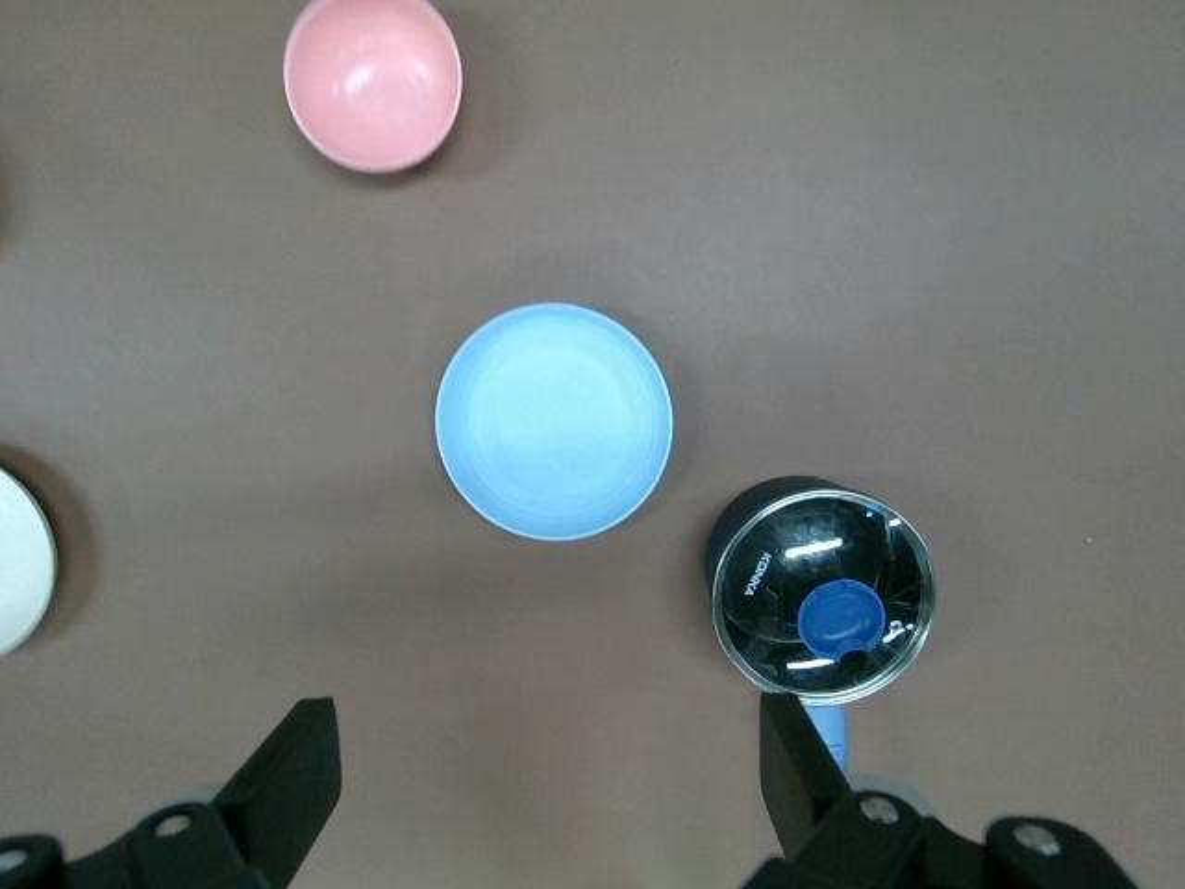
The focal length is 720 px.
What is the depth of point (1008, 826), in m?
0.099
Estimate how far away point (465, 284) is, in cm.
60.6
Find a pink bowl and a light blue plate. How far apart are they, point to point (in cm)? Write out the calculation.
Pink bowl: pixel (373, 65), depth ≈ 57.7 cm
Light blue plate: pixel (552, 402), depth ≈ 61.3 cm
Gap across the image ≈ 30.8 cm
Depth gap = 61.3 − 57.7 = 3.6 cm
Distance = √(gap across the image² + depth gap²) = √(30.8² + 3.6²) = 31.0 cm
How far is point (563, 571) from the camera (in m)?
0.637
